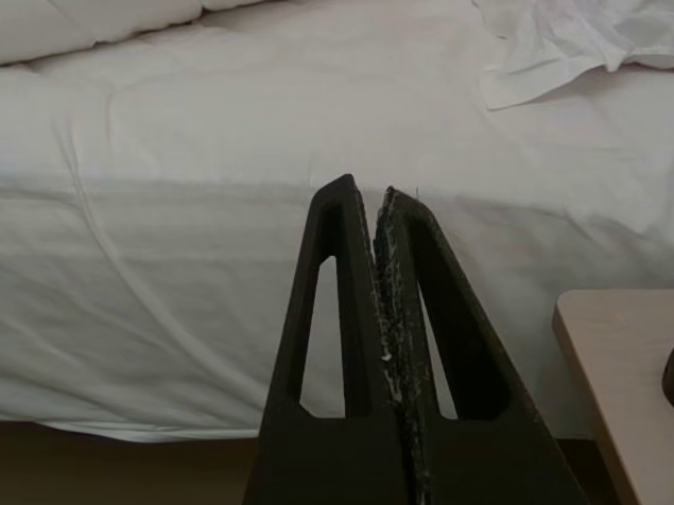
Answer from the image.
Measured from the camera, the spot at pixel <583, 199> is 489 mm away.
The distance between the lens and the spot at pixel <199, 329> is 541 mm.
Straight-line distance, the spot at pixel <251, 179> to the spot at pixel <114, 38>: 275 mm.
